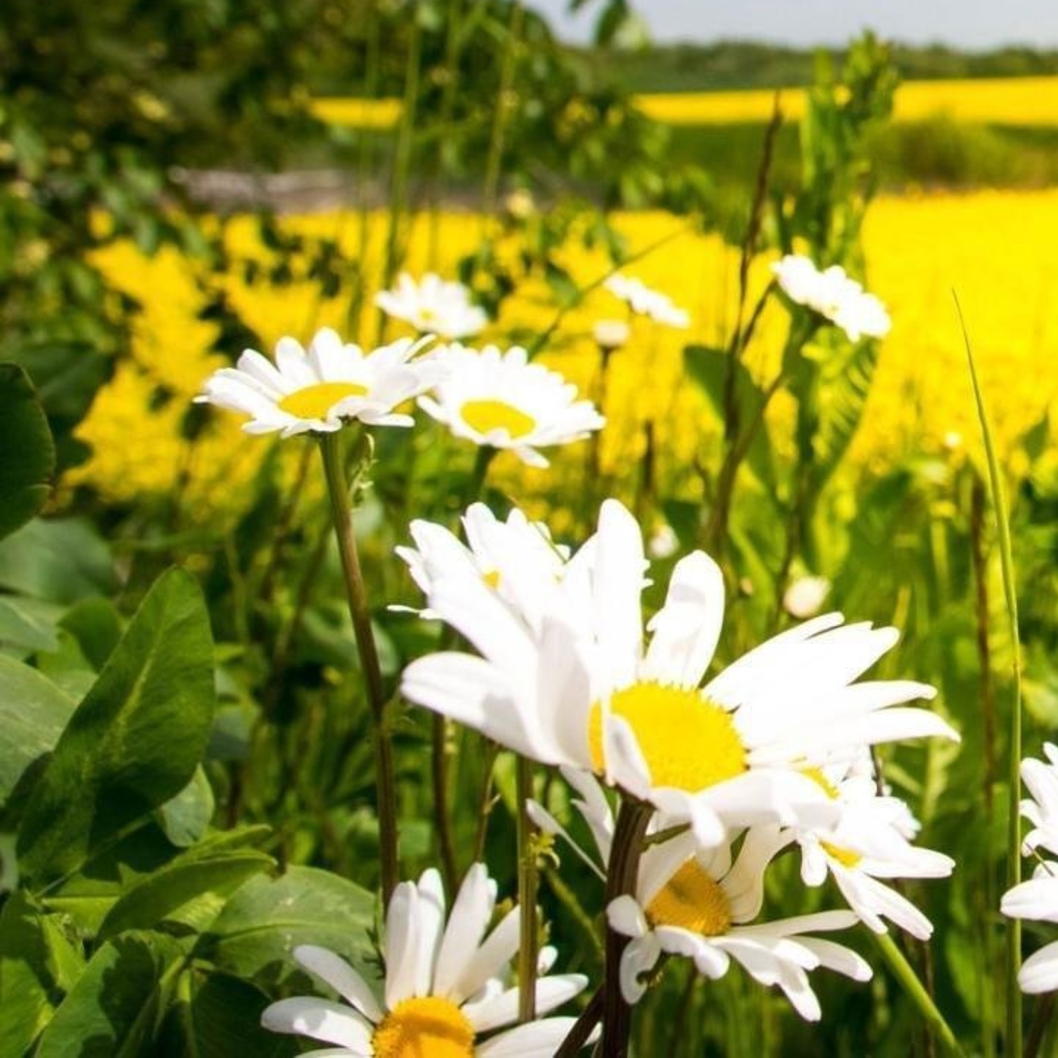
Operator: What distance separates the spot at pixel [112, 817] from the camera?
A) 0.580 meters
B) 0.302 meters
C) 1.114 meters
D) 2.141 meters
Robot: B
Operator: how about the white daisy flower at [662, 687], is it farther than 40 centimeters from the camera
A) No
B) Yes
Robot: A
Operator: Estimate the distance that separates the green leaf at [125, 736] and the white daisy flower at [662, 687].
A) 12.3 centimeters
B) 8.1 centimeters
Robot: B
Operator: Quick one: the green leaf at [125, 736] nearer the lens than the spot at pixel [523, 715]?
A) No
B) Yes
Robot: A
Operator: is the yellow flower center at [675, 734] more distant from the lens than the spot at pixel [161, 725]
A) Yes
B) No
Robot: B
